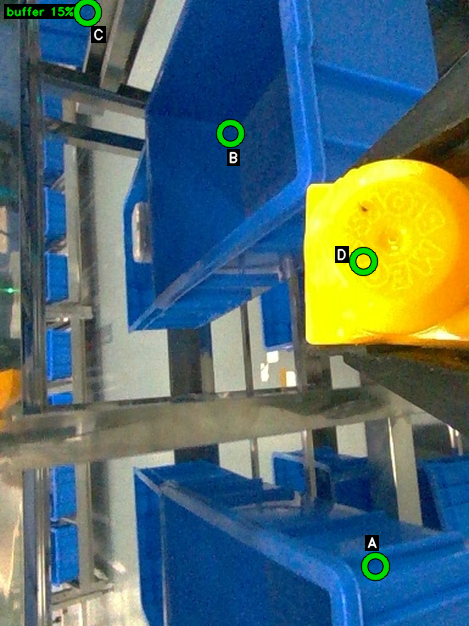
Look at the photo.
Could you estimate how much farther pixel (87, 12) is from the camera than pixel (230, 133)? Around 23 cm
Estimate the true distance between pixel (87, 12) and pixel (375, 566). Around 125 cm
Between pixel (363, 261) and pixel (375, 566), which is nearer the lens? Pixel (363, 261)
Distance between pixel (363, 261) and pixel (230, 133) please Around 89 cm
